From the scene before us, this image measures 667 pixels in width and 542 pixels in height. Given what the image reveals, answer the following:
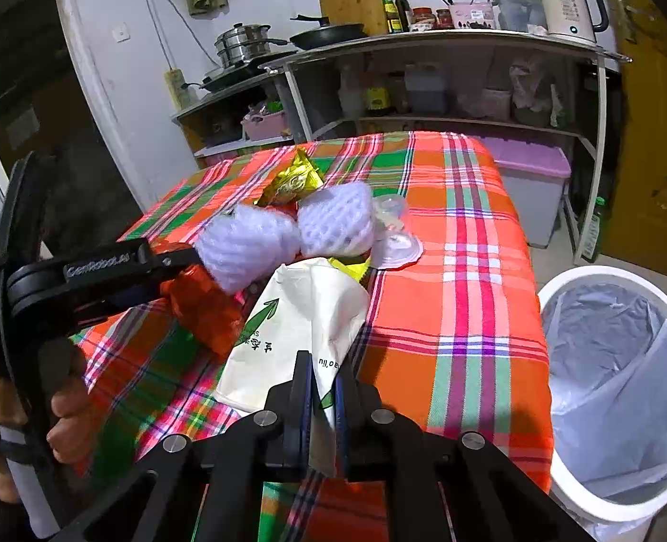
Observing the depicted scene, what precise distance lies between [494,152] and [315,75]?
0.743 metres

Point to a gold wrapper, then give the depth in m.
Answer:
(293, 182), 0.191 m

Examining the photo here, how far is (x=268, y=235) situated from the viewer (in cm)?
17.4

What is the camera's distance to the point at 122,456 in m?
0.127

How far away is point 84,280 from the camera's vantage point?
0.331 ft

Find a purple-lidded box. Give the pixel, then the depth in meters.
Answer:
(530, 163), 0.704 meters

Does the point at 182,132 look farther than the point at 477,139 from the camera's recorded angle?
Yes

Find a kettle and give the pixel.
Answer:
(564, 2)

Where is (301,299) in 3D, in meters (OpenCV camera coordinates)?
(-0.014, 0.012, 0.128)

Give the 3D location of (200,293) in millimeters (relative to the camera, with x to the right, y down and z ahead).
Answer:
(-88, 14, 180)

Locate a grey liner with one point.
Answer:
(617,357)

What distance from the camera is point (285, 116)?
3.200 ft

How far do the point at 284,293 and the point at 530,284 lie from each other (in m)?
0.166

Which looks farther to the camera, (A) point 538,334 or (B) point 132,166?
(B) point 132,166

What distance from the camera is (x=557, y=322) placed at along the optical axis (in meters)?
0.235

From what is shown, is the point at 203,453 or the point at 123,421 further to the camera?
the point at 123,421

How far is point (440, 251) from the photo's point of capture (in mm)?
211

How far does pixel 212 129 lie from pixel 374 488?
157.0cm

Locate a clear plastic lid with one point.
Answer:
(392, 244)

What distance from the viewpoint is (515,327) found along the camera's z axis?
148 mm

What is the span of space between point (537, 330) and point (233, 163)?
22.11 inches

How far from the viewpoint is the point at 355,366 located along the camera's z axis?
6.19 inches
